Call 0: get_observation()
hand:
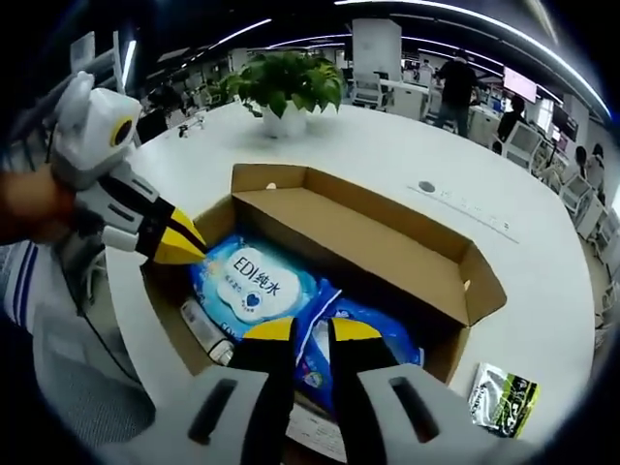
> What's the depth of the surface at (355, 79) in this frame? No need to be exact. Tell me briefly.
The surface at (355, 79) sits about 2606 millimetres away.
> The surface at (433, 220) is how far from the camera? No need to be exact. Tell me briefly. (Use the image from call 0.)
It's 247 millimetres away.
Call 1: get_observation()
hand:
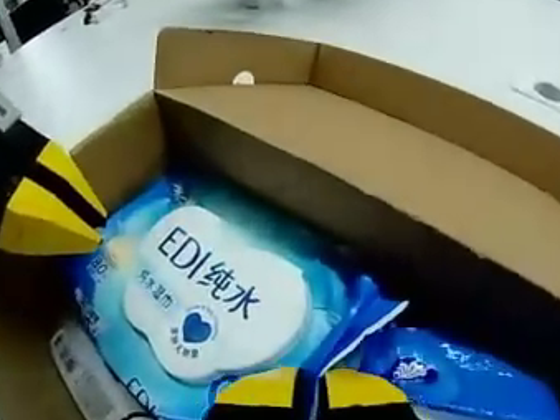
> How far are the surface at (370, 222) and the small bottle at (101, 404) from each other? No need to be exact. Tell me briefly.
About 151 millimetres apart.
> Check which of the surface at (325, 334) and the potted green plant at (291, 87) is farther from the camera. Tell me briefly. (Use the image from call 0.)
Looks like the potted green plant at (291, 87).
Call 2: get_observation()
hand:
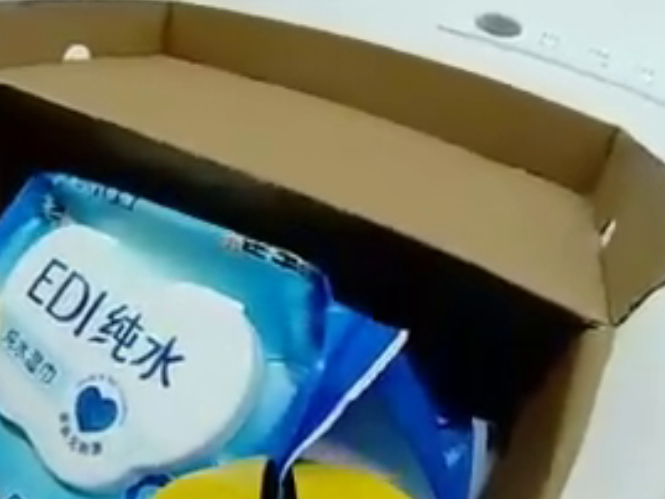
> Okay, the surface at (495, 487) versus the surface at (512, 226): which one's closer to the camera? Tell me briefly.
The surface at (495, 487), by the look of it.
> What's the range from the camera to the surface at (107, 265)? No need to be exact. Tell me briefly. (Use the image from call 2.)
I'd estimate 162 millimetres.
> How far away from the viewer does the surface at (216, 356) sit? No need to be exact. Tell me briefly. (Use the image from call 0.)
The camera is 162 millimetres from the surface at (216, 356).
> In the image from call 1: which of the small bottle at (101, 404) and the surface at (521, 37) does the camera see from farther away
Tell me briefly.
That's the surface at (521, 37).
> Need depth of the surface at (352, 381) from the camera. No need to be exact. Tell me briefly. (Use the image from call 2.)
Roughly 121 millimetres.
